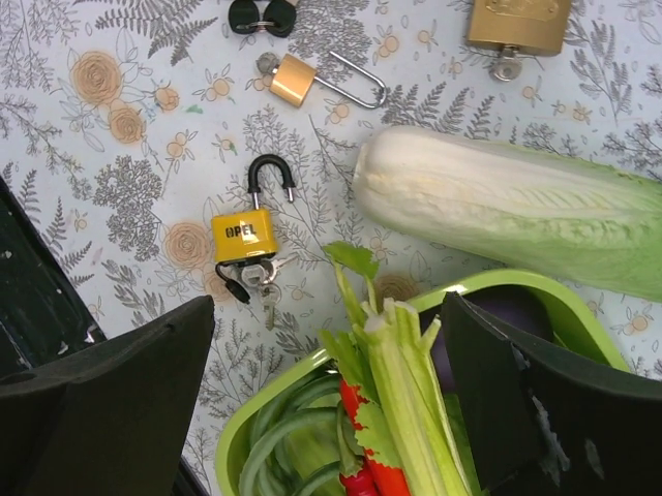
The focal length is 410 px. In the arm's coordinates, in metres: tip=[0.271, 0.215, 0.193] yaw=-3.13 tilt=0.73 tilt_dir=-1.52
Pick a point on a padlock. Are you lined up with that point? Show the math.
Padlock: pixel (530, 26)
Spot straight below the gripper: (338, 251)
Offset right in the picture ≈ 0.132 m
Offset up in the picture ≈ 0.154 m
Picture right, in the arm's axes = (cos(yaw), sin(yaw)) = (cos(-3.13), sin(-3.13)) = (-1.000, -0.012)
Picture up, in the arm's axes = (-sin(yaw), cos(yaw)) = (0.012, -1.000)
Move = offset right × picture right + offset up × picture up = 0.132 × (-1.000, -0.012) + 0.154 × (0.012, -1.000) = (-0.130, -0.156) m
Target = tip + move = (0.271, 0.215) + (-0.130, -0.156) = (0.141, 0.059) m
Length of the move = √((-0.130)² + (-0.156)²) = 0.203 m
Lined up (within 0.02 m)? 0.203 ≥ 0.02, so no
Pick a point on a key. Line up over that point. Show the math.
Key: pixel (270, 293)
Spot straight below the gripper: (338, 251)
Offset right in the picture ≈ -0.056 m
Offset up in the picture ≈ -0.041 m
Picture right, in the arm's axes = (cos(yaw), sin(yaw)) = (cos(-3.13), sin(-3.13)) = (-1.000, -0.012)
Picture up, in the arm's axes = (-sin(yaw), cos(yaw)) = (0.012, -1.000)
Move = offset right × picture right + offset up × picture up = -0.056 × (-1.000, -0.012) + (-0.041) × (0.012, -1.000) = (0.056, 0.042) m
Target = tip + move = (0.271, 0.215) + (0.056, 0.042) = (0.327, 0.257) m
Length of the move = √(0.056² + 0.042²) = 0.070 m
Lined up to begin with (within 0.02 m)? 0.070 ≥ 0.02, so no
